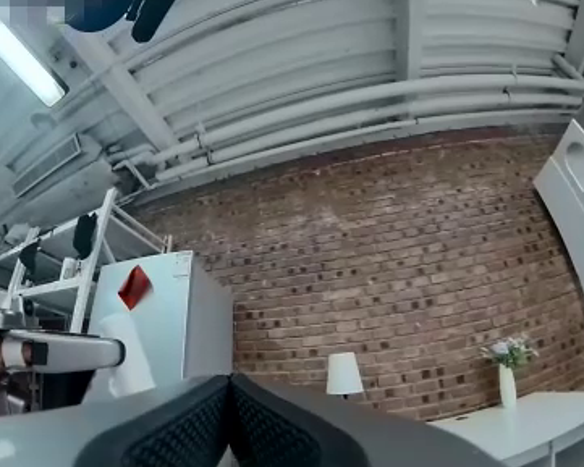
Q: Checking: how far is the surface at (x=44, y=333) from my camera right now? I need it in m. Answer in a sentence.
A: The camera is separated from the surface at (x=44, y=333) by 0.13 m.
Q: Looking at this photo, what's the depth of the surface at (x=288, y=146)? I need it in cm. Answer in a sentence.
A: From the viewpoint of this photo, the surface at (x=288, y=146) is 175 cm away.
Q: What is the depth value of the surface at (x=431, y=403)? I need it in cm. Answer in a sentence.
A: The z-distance from the camera to the surface at (x=431, y=403) is 100 cm.
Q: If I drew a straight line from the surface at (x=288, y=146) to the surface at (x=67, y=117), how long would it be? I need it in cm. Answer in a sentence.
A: The estimated distance from the surface at (x=67, y=117) to the surface at (x=288, y=146) is 197 cm.
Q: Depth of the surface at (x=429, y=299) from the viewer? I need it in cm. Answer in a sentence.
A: In this image, the depth of the surface at (x=429, y=299) is roughly 126 cm.
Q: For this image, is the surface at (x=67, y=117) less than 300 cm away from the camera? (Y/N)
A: Y
